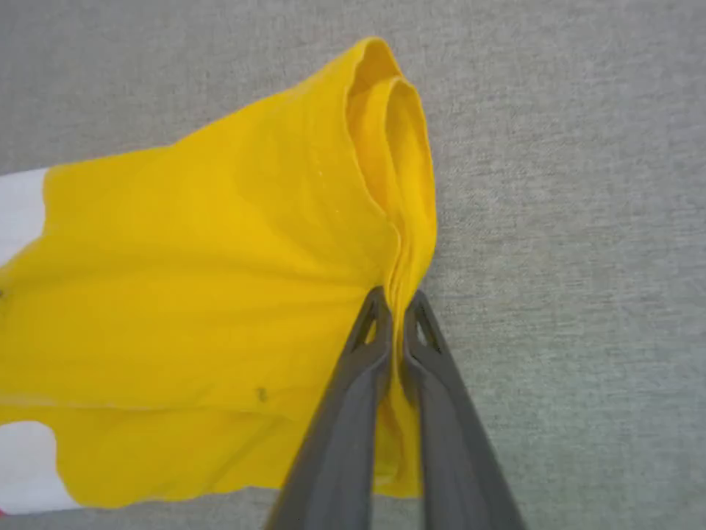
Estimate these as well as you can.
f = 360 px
depth at the spot at pixel (284,331):
11.3cm
closer to camera (the spot at pixel (153,368) vs the spot at pixel (415,205)):
the spot at pixel (415,205)
the spot at pixel (163,376) distance from viewpoint:
12.2cm
Distance (the spot at pixel (153,368), the spot at pixel (535,494)):
12.3cm
the spot at pixel (284,331) / the spot at pixel (234,260) distance:
2.7cm
the spot at pixel (234,260) depth:
11.6cm
